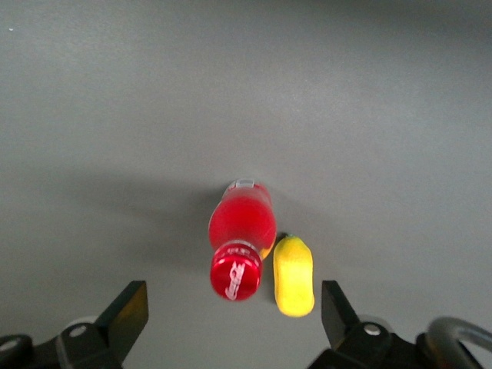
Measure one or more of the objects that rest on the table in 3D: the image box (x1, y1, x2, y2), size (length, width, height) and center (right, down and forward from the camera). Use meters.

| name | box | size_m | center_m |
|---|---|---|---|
| red bottle | [208, 179, 277, 301] | [0.043, 0.039, 0.180] | [-0.001, 0.023, 0.232] |

